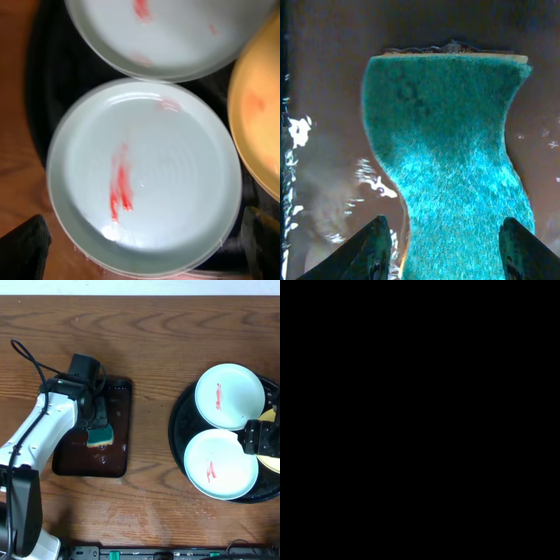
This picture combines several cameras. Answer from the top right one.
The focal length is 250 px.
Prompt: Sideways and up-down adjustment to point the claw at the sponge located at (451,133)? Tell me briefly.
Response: 0.4 centimetres right and 1.9 centimetres up should do it.

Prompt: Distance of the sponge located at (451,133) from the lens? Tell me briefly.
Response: About 12.9 centimetres.

